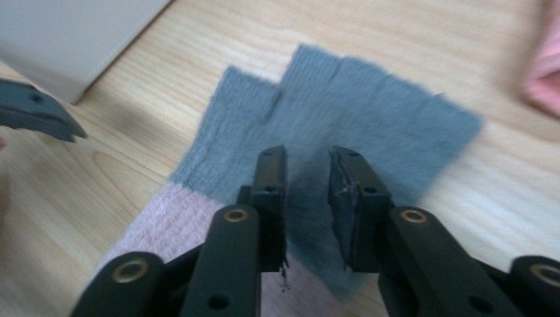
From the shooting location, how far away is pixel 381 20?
0.582 feet

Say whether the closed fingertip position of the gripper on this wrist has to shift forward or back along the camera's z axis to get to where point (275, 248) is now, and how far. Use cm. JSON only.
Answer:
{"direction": "back", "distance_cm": 3.5}

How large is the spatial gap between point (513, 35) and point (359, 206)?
16.5 centimetres

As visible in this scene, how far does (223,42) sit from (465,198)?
164 mm

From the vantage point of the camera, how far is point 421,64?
16.2 cm

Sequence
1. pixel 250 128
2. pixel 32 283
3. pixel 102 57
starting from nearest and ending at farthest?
pixel 250 128, pixel 32 283, pixel 102 57

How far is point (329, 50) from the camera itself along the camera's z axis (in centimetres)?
17.4

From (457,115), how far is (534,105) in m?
0.074

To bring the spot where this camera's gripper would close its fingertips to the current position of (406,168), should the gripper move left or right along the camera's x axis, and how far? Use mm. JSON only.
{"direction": "right", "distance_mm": 37}

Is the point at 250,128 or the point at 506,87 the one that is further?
the point at 506,87

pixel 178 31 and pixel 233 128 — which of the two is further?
pixel 178 31

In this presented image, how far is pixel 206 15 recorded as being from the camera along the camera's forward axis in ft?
0.649

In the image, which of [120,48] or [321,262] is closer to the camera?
[321,262]

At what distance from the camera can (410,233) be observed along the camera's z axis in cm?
6.4

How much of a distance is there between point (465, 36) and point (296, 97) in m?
0.115

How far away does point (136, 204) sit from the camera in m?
0.153

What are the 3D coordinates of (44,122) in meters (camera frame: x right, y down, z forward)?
(-0.088, -0.013, 0.107)

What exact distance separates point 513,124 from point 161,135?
187 mm

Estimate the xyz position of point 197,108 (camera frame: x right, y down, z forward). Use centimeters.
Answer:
(-4.9, -2.9, 17.0)

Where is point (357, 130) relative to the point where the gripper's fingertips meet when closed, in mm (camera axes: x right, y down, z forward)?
(22, -18, 2)

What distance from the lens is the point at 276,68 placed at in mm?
174

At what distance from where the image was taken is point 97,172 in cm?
16.3

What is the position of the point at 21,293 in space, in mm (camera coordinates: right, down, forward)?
(-129, 68, 143)

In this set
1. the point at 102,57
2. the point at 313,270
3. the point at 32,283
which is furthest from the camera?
the point at 102,57

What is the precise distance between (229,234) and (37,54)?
16.4 cm

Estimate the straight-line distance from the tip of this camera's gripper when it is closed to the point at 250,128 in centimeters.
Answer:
3.1

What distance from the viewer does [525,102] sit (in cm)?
14.6
